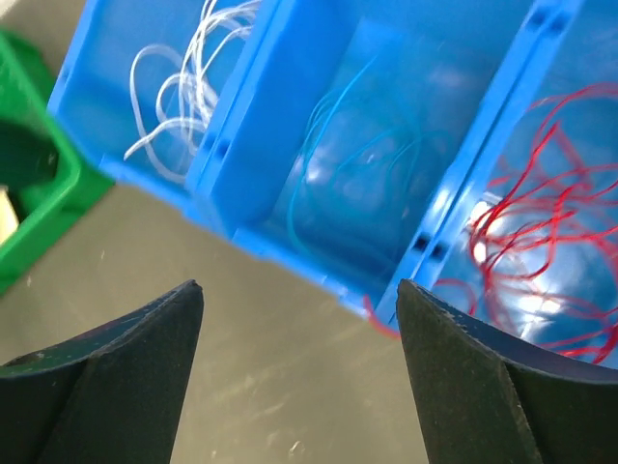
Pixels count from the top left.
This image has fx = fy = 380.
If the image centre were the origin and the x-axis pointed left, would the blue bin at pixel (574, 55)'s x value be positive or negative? negative
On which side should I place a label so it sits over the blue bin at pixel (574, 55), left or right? right
